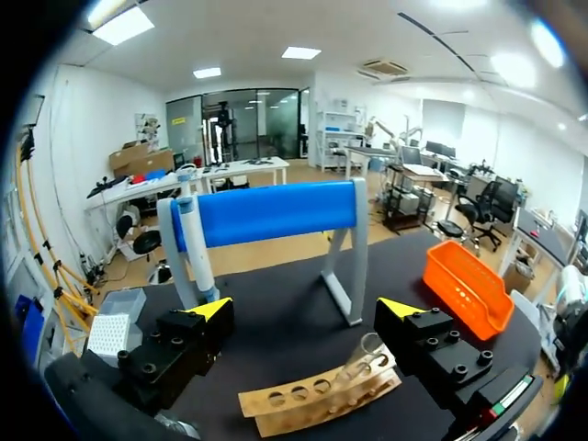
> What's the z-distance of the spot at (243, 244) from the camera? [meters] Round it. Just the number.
1.9
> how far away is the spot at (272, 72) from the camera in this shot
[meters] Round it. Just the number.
3.6
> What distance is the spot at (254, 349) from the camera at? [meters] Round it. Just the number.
0.3
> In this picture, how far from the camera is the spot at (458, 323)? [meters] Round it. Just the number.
0.3
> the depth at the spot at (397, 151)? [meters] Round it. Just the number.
2.4
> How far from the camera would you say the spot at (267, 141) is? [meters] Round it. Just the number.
5.2
